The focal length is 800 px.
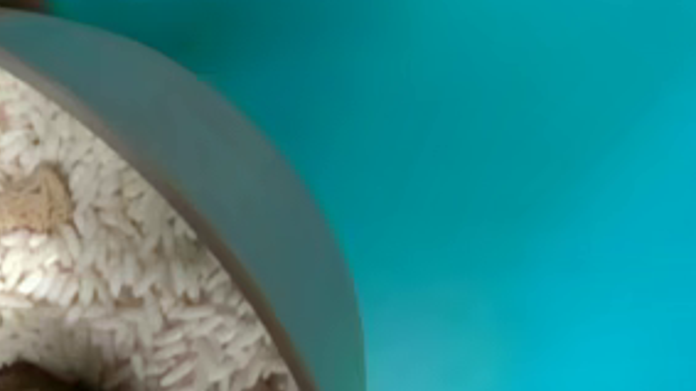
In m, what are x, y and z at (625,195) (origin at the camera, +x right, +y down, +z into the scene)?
(0.082, 0.000, 0.236)

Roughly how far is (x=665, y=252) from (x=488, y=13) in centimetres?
9.0

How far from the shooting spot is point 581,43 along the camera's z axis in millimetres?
224

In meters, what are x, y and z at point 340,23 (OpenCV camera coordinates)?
(-0.002, -0.048, 0.226)

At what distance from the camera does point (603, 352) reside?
25.0cm

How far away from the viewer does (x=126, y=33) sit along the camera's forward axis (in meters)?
0.229

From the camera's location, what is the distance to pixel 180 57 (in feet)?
0.758

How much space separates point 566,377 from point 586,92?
0.091 meters

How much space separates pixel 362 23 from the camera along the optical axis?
0.740ft

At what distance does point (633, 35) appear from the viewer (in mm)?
223

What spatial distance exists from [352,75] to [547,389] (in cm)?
11.8

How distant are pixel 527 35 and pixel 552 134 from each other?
0.029 meters

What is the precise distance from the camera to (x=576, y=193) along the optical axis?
0.236 m

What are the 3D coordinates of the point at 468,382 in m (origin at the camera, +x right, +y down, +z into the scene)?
(0.039, 0.060, 0.256)

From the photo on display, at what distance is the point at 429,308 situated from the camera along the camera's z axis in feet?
0.818

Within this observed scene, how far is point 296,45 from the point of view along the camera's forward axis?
0.749 feet

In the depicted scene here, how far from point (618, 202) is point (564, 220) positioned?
0.65 inches

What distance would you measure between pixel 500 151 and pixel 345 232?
5.2 cm
